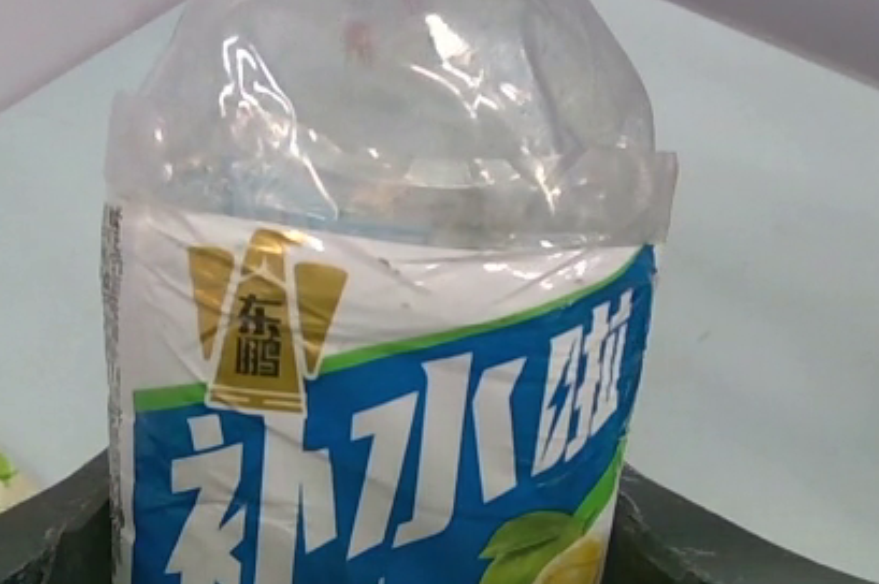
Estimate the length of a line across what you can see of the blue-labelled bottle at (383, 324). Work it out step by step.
Real size ~ 5.7 cm
Edge pixels: (108, 324), (647, 324)
Size in the image = 647 - 108 = 539 px
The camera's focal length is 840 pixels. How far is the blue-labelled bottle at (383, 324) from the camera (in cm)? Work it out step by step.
Depth = focal length * real size / size in the image = 840 * 5.7 / 539 = 8.9 cm
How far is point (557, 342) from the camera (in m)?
0.083
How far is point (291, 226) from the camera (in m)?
0.082
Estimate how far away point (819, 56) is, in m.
0.693
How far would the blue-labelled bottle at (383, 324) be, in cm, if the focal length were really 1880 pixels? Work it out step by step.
Depth = focal length * real size / size in the image = 1880 * 5.7 / 539 = 19.9 cm
